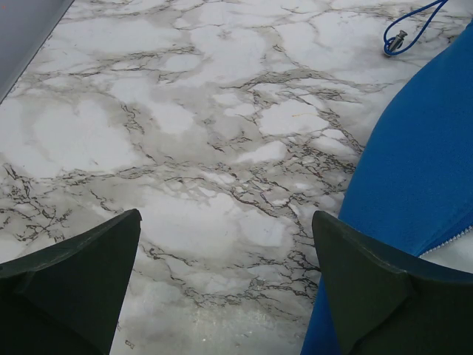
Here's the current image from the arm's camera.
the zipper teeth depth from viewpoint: 16 centimetres.
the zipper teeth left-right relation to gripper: Right.
